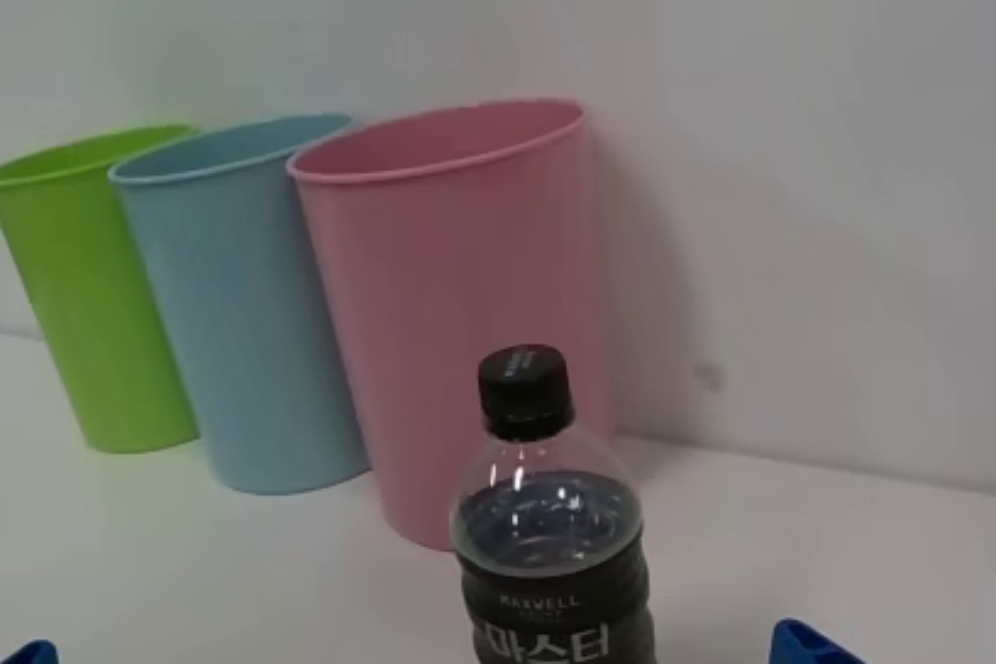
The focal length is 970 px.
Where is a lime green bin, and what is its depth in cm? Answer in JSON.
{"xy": [89, 279], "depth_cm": 68.0}
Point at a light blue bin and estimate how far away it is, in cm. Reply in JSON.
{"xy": [255, 294], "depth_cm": 57.9}
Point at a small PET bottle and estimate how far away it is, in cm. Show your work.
Location: (552, 623)
Edge pixels: (462, 591), (649, 571)
Size in pixels = √((649 - 462)² + (591 - 571)²) = 188 px
True size ≈ 6.7 cm
Distance = focal length × true size / size in pixels = 970 × 6.7 / 188 = 34.6 cm
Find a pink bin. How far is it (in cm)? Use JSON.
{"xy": [467, 311], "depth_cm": 47.6}
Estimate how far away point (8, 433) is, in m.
0.832
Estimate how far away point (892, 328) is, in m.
0.503
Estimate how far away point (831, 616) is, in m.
0.445
